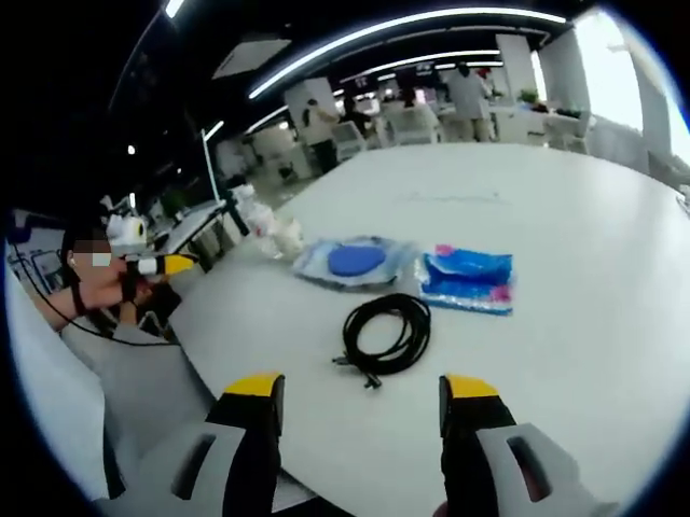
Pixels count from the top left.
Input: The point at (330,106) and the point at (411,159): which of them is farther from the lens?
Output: point at (330,106)
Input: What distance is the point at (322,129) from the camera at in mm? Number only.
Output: 2743
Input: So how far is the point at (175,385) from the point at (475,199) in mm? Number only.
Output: 729
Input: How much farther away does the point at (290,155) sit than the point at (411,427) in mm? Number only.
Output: 3546
